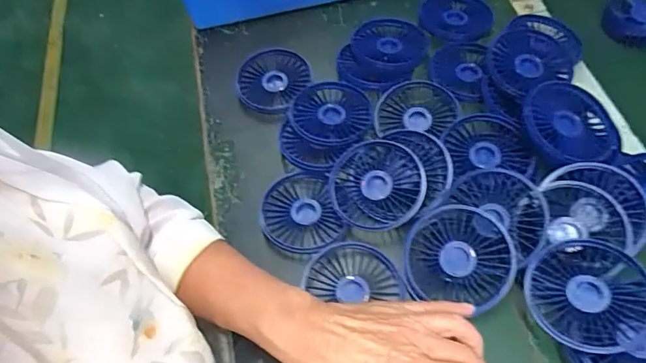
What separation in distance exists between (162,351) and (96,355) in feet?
0.111

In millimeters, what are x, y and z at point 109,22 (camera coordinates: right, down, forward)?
(-776, -579, 1700)

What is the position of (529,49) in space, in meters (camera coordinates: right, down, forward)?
(0.221, -0.141, 0.500)

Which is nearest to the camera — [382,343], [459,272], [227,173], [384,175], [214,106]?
[382,343]

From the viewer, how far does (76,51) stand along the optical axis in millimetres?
1688

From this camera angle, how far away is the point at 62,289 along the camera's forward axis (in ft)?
0.698

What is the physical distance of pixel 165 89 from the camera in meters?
1.626

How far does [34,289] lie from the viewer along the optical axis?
203 millimetres

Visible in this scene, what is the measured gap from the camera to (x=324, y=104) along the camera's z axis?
501 millimetres

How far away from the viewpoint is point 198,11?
57.4cm

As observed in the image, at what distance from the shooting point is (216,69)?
0.567 meters

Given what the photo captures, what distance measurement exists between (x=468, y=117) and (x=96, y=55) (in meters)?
1.594

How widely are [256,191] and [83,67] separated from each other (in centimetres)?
147.9

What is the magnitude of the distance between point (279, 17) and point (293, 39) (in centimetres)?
4.4

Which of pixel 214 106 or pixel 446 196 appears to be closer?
pixel 446 196

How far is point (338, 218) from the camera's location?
0.448 m

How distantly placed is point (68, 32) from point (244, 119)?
151.4cm

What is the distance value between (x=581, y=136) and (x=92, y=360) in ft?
1.415

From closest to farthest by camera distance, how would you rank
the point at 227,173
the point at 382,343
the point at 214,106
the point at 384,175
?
the point at 382,343
the point at 384,175
the point at 227,173
the point at 214,106

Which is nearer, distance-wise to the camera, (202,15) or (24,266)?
(24,266)

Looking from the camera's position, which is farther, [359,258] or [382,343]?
[359,258]

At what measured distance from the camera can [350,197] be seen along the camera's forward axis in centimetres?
45.2

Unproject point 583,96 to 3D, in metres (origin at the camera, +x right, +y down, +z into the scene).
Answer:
(0.252, -0.082, 0.451)
